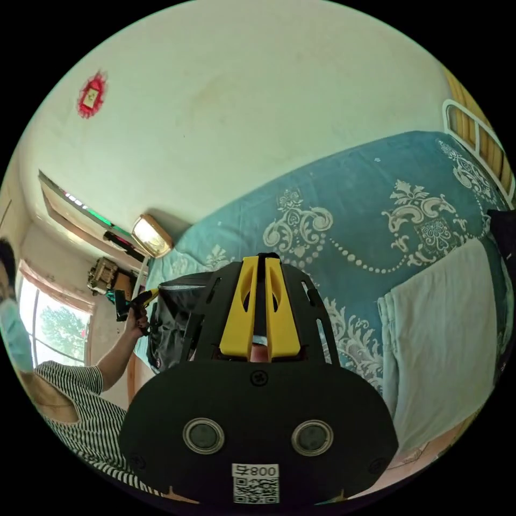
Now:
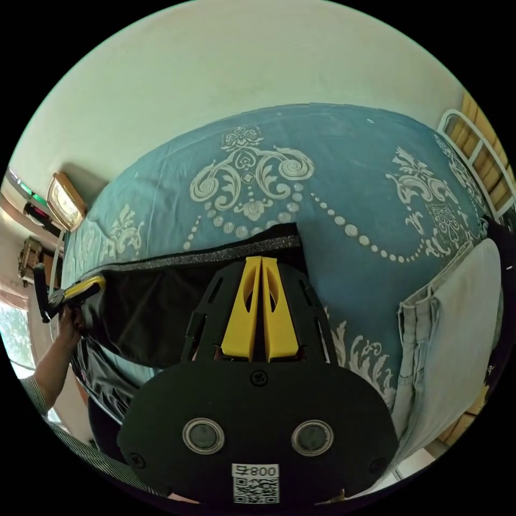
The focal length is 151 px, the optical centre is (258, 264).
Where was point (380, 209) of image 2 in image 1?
[372, 241]
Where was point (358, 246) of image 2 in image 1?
[355, 267]
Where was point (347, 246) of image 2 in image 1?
[347, 269]
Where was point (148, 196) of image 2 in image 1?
[234, 240]
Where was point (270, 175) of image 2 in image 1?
[308, 229]
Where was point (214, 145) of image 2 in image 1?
[273, 206]
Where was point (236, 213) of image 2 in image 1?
[290, 253]
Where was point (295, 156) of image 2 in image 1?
[322, 213]
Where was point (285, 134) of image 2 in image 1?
[316, 194]
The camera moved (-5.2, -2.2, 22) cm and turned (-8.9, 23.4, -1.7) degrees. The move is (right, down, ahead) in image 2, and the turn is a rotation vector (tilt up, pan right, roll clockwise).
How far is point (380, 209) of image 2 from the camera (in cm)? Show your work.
Match in image 1: (372, 241)
Lens distortion: too large to triangulate
Depth ≈ 19.5 cm
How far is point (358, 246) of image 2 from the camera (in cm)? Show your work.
Match in image 1: (355, 267)
Lens distortion: too large to triangulate
Depth ≈ 19.0 cm
